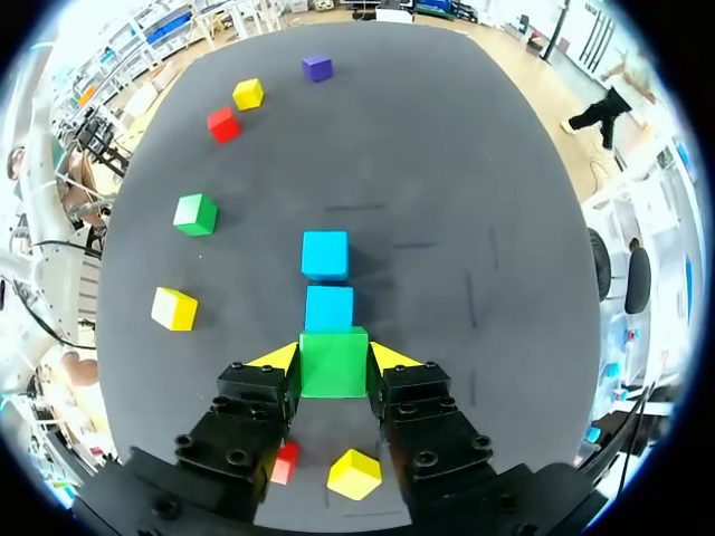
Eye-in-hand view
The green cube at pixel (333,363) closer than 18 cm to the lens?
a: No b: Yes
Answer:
b
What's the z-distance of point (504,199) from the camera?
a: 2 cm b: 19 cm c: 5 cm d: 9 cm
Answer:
b
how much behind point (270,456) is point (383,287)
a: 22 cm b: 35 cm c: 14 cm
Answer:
c
